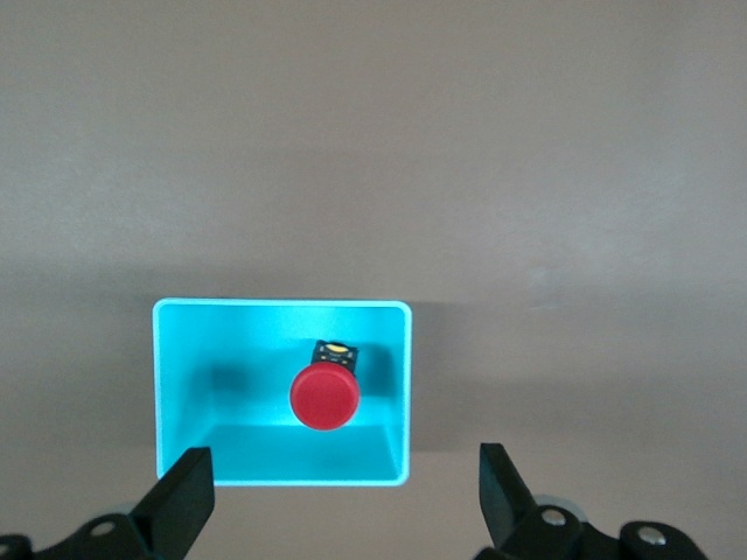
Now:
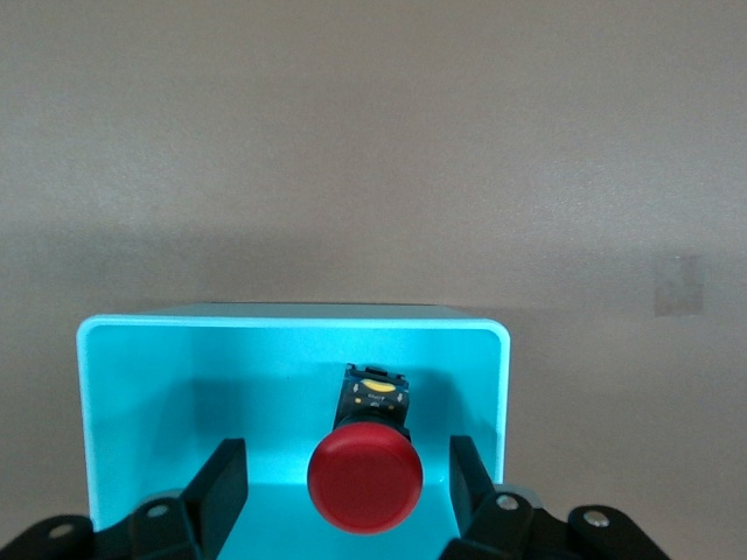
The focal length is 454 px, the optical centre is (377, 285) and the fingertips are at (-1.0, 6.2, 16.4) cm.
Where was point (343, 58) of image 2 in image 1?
[317, 136]
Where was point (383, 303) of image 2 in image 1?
[342, 297]
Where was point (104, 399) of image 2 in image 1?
[166, 355]
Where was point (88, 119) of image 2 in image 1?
[146, 175]
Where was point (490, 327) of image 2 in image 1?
[398, 305]
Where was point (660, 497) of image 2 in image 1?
[534, 433]
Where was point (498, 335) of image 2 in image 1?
[403, 310]
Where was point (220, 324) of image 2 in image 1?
[237, 303]
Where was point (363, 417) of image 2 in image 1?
[324, 361]
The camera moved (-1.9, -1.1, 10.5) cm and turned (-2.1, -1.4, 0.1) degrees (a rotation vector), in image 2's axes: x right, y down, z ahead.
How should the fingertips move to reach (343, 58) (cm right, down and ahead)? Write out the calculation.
In image 1: (317, 136)
Lens distortion: small
Without the rotation = (317, 136) rotated by (2.1, 1.4, -0.1) degrees = (327, 118)
Shift in y = 118 - 58 = 60 px
Pixels from centre = 118 - 285 = -167 px
Depth = (focal length * move down - pixels from centre * move ahead) / shift = (454 * (-1.1) - (-167) * 10.5) / 60 = (-499.4 - (-1753.5)) / 60 = 1254.1 / 60 = 20.9 cm
Right of the camera = (x - centre x) * depth / focal length = (343 - 377) * 20.9 / 454 = -1.6 cm
Down from the camera = (y - centre y) * depth / focal length = (58 - 285) * 20.9 / 454 = -10.4 cm
From the fingertips = (right, down, depth) - fingertips = (-1.6, -10.4, 20.9) - (-1.0, 6.2, 16.4) = (-0.6, -16.6, 4.5) cm
If I closed now, would that point be between the fingertips? no
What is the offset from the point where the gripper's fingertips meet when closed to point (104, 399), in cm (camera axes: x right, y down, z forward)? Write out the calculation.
In image 1: (166, 355)
Lens distortion: small
Without the rotation = (166, 355) rotated by (2.1, 1.4, -0.1) degrees = (180, 338)
Shift in x = 180 - 104 = 76 px
Pixels from centre = 180 - 377 = -197 px
Depth = (focal length * move right - pixels from centre * move ahead) / shift = (454 * (-1.9) - (-197) * 10.5) / 76 = (-862.6 - (-2068.5)) / 76 = 1205.9 / 76 = 15.9 cm
Right of the camera ≈ -9.7 cm
Down from the camera ≈ 4.1 cm
From the fingertips = (right, down, depth) - fingertips = (-9.7, 4.1, 15.9) - (-1.0, 6.2, 16.4) = (-8.7, -2.1, -0.5) cm
If I closed now, would that point be between the fingertips? no
